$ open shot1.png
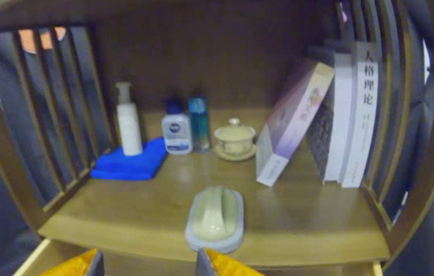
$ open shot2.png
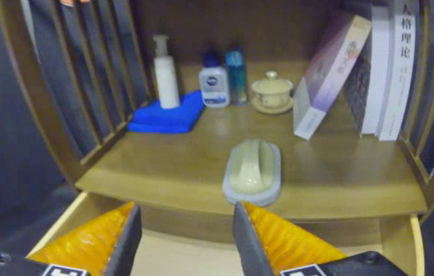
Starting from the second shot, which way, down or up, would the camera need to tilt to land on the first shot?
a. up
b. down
a.
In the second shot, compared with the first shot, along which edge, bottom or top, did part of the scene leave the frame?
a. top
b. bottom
a.
